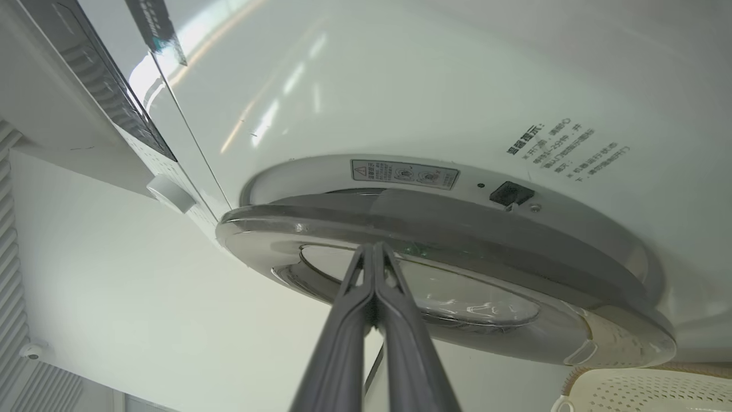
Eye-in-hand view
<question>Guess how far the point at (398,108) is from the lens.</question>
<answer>Estimated at 13.3 centimeters.</answer>
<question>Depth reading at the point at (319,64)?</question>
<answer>It's roughly 12.5 centimeters from the lens.</answer>
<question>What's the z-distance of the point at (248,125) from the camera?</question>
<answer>Around 18.0 centimeters.</answer>
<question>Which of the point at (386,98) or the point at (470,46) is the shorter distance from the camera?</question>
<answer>It's the point at (470,46).</answer>
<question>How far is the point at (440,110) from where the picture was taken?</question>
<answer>It's about 12.7 centimeters away.</answer>
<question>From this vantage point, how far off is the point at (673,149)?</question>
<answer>Approximately 10.1 centimeters.</answer>
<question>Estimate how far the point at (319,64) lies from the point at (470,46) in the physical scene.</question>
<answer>Around 6.4 centimeters, point to point.</answer>
